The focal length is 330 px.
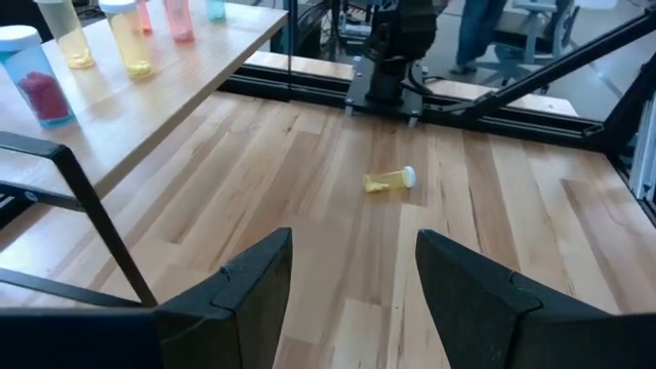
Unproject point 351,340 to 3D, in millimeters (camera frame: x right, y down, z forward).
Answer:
(18, 128, 277)

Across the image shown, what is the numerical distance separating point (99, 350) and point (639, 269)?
0.48 meters

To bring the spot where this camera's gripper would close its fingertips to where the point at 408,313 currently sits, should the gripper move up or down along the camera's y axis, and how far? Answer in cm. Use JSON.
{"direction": "down", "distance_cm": 9.5}

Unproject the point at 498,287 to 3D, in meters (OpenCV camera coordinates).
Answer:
(0.035, 0.021, 0.068)

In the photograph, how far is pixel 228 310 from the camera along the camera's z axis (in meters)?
0.06

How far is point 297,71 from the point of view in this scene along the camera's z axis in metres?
0.61

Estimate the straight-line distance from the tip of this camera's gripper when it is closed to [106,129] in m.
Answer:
0.22

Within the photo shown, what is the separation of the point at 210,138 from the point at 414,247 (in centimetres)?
31.5

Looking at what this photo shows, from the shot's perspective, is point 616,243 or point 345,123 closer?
point 616,243

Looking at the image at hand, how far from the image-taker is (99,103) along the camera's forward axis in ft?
0.85

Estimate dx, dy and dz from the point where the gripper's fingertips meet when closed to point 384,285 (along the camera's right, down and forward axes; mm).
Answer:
(42, 75, 209)

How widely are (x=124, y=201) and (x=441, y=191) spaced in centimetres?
37.8

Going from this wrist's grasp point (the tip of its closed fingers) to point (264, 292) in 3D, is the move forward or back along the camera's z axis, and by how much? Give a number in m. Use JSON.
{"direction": "back", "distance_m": 0.038}

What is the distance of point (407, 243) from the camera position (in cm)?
35.7

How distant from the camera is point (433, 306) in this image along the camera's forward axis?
0.306 feet

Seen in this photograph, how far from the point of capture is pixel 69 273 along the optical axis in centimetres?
30.4

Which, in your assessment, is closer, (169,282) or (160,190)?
(169,282)

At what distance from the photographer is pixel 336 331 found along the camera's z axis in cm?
28.2

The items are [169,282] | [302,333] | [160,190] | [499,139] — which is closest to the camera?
[302,333]

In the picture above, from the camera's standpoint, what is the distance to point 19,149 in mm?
163

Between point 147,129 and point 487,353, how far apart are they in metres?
0.25

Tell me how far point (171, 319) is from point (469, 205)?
16.41 inches

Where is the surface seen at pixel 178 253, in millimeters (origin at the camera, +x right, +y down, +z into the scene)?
(-150, 66, 327)

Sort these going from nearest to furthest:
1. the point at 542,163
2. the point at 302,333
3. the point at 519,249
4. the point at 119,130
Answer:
the point at 119,130 → the point at 302,333 → the point at 519,249 → the point at 542,163

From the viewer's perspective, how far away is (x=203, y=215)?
0.37m

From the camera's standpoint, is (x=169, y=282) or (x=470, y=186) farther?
(x=470, y=186)

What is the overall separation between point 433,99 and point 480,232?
26.9cm
